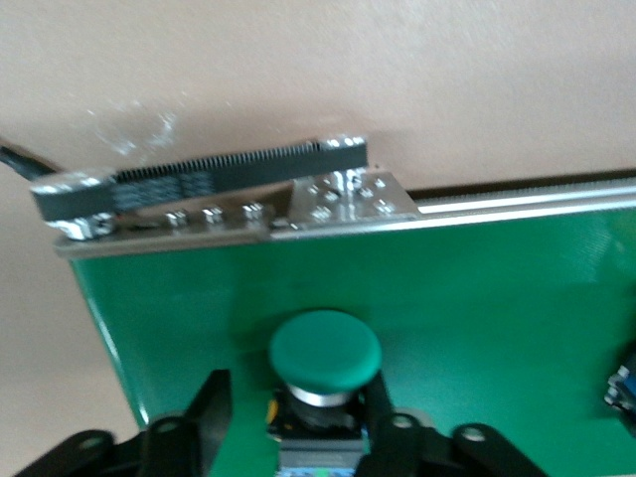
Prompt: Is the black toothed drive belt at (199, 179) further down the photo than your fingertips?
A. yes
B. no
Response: B

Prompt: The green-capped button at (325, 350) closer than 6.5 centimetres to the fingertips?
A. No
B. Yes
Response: B

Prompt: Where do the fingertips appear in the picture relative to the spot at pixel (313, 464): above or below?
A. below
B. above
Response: B

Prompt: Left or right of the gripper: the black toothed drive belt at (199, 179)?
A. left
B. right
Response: A

